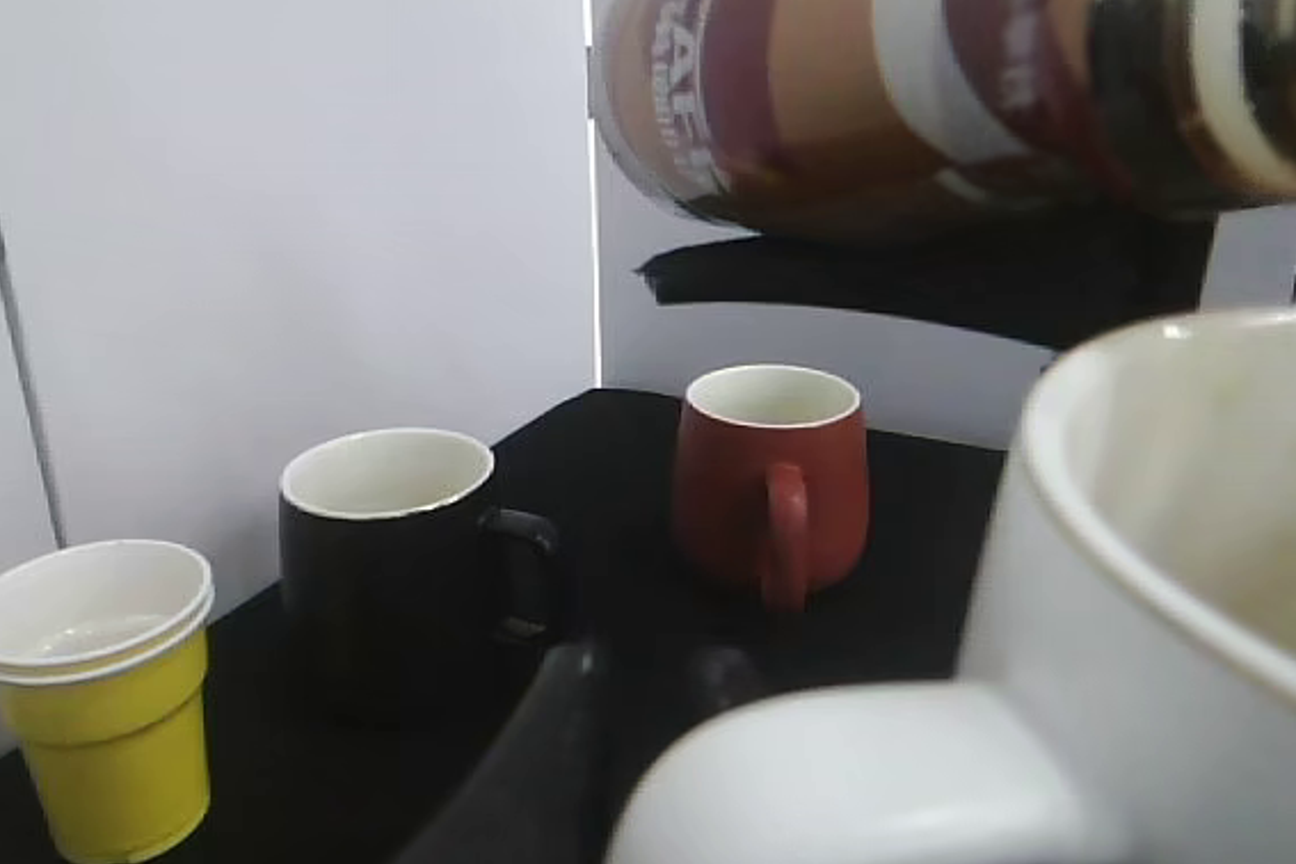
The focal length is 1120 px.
How far into the scene is the red mug @ (x=769, y=513), counting from the camera? About 45.5 centimeters from the camera.
How wide does the hand have to open to take the red mug @ (x=769, y=513)? roughly 8.4 centimeters
Find the depth of the black mug @ (x=408, y=570). Maybe 39.9 centimeters.
How far is the cup @ (x=129, y=780) from where the picture was taken? I'd estimate 34.4 centimeters.
I'd like to know the width of the black mug @ (x=408, y=570). Around 10.3 centimeters across.
